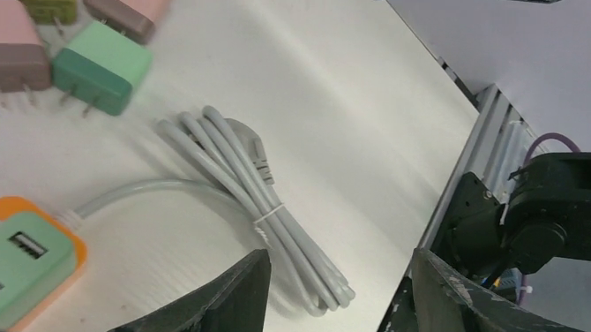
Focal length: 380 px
### Does the green plug near <10, 260> appear on the right-hand side relative to the gripper? True or false?
false

